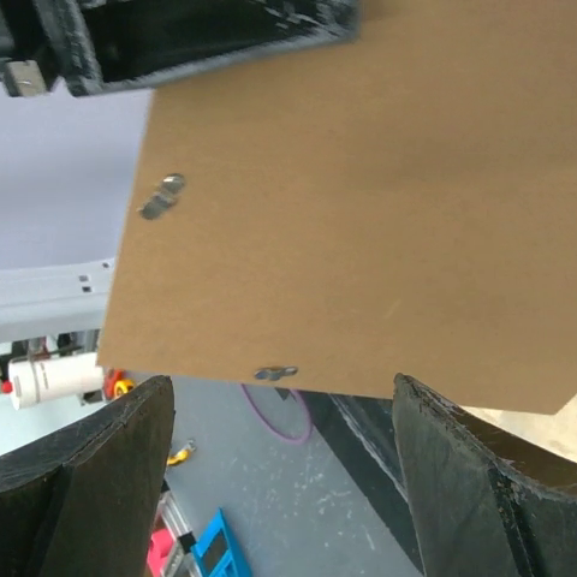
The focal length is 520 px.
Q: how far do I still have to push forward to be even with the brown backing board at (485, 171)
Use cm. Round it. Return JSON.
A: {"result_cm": 10}
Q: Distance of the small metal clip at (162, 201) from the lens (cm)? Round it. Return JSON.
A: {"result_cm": 19}
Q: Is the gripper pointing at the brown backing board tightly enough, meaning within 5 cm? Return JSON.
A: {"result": false}
